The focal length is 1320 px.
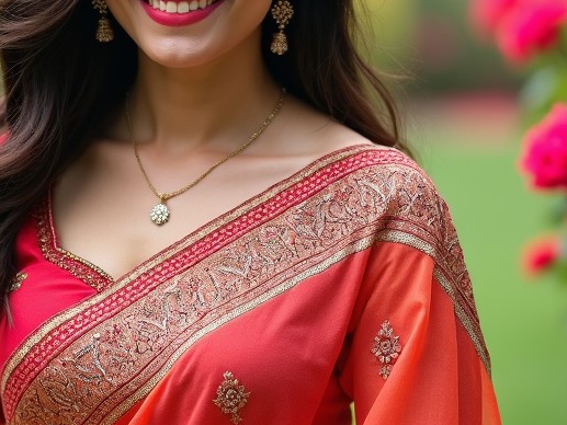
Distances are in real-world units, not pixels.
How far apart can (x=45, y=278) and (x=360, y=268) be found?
1.67 ft

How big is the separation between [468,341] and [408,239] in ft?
0.57

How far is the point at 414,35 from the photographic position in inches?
641

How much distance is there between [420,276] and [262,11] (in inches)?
18.7

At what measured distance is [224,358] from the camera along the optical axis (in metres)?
1.88

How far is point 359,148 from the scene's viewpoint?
2.07 m

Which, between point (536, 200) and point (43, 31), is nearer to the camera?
point (43, 31)

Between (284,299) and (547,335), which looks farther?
(547,335)

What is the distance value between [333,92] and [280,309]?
44 cm

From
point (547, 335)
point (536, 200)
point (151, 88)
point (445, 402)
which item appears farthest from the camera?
point (536, 200)

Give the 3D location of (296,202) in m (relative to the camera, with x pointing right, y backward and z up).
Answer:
(0.02, -2.04, 0.02)

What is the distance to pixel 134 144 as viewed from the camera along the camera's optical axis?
7.36ft

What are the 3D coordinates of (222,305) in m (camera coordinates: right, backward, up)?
(-0.09, -1.95, -0.14)

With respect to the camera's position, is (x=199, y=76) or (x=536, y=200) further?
(x=536, y=200)

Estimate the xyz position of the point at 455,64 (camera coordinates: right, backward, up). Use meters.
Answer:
(2.39, -18.55, 2.07)

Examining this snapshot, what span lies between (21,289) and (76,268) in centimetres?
10

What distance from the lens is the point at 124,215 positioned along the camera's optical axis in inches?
84.3

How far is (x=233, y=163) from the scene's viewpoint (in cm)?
215

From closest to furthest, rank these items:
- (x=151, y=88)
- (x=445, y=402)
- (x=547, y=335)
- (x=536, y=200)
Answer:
(x=445, y=402)
(x=151, y=88)
(x=547, y=335)
(x=536, y=200)

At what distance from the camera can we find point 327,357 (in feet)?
6.22

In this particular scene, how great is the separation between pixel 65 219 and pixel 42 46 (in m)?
0.29

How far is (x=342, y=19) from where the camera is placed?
86.5 inches

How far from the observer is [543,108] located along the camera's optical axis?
3.62m
